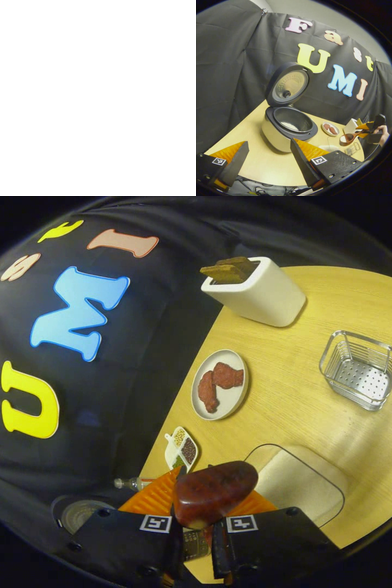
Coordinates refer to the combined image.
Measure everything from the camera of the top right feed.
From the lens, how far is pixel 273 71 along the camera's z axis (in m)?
0.83

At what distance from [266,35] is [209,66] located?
68.7cm

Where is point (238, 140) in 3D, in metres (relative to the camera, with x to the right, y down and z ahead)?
(-0.267, 0.251, 0.323)

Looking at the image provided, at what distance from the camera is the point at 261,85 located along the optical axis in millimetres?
860

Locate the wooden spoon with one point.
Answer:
(346, 138)

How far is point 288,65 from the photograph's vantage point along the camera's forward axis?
34.1cm

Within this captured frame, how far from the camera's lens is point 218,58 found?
0.42 m

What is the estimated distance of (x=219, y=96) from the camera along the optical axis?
1.818ft

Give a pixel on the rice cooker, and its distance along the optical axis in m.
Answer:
(284, 128), 0.327 m

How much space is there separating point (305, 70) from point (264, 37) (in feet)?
2.41

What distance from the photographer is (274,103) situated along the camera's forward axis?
440mm

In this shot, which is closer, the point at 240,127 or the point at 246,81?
the point at 240,127

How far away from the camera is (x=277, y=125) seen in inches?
13.31

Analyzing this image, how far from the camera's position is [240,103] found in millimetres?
889

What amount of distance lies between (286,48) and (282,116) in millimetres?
753

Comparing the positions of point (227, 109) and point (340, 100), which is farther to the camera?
point (340, 100)

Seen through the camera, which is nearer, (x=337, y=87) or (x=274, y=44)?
(x=274, y=44)

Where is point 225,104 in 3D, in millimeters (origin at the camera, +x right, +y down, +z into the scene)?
(-669, 76, 668)

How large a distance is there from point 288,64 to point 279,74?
66mm
